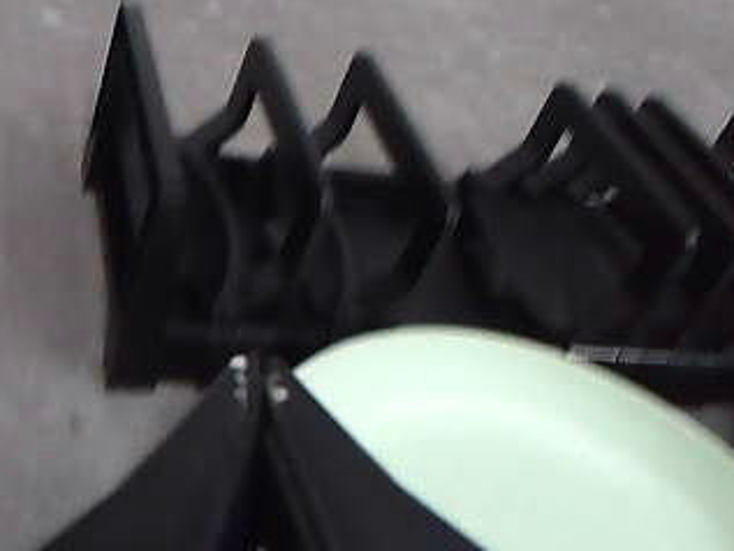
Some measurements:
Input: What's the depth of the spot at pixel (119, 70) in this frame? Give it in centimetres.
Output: Approx. 37.0 centimetres.
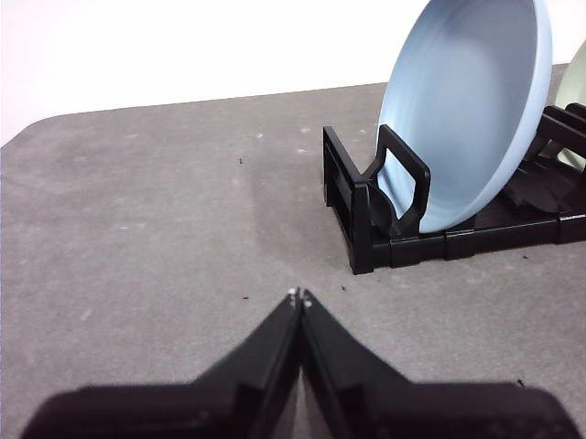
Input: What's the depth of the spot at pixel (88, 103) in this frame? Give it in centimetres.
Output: Approx. 72.3 centimetres.
